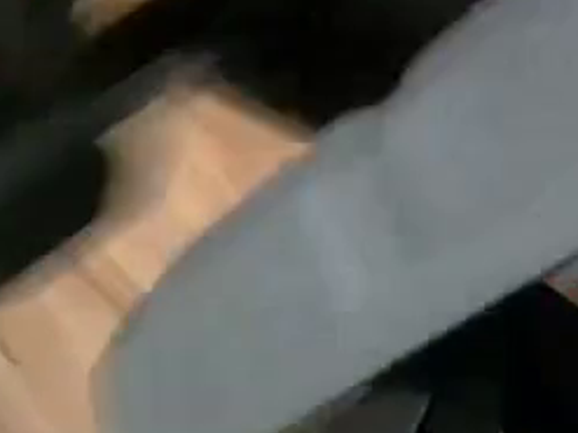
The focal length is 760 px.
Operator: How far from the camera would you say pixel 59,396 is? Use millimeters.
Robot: Around 402 millimeters.
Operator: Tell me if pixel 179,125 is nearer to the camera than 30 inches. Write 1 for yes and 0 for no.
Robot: 1
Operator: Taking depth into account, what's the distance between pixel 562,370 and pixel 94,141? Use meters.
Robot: Around 0.084 meters.
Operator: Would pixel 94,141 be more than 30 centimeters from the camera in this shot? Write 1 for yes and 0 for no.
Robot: 0
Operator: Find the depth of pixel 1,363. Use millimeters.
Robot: Around 457 millimeters.
